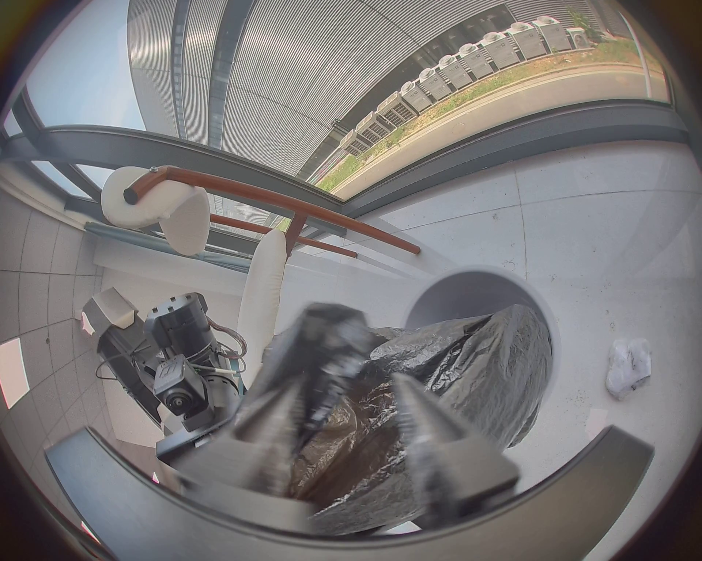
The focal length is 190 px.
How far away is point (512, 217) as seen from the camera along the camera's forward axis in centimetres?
36.1

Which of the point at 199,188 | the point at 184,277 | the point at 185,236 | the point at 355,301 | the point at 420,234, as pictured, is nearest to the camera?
the point at 199,188

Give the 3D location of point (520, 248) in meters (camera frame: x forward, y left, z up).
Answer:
(0.340, -0.388, 0.074)

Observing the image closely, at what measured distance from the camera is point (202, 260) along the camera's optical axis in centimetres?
214.4

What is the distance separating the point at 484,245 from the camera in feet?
1.37

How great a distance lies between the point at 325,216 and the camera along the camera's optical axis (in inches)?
15.76

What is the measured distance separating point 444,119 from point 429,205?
0.902ft

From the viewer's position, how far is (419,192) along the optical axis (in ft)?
2.07

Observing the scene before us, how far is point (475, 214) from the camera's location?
44.8cm

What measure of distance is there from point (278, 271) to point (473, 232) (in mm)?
487

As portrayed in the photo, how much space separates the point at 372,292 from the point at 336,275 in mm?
301

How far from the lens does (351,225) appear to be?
0.43 m

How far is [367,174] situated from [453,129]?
14.77 inches

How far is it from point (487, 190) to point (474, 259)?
0.20 meters

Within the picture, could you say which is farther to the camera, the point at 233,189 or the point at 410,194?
the point at 410,194

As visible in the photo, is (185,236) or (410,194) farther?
(410,194)

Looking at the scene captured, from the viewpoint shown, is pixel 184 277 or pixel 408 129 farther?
pixel 184 277

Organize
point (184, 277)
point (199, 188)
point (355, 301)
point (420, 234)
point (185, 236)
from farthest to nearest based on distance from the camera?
point (184, 277), point (355, 301), point (420, 234), point (185, 236), point (199, 188)

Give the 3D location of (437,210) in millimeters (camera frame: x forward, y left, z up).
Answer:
(556, -276, 225)

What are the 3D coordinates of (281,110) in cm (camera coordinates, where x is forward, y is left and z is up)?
(48.2, 23.4, 57.3)

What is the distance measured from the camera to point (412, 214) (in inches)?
25.23

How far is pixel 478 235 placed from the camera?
0.43 m

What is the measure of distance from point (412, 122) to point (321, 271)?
0.88m
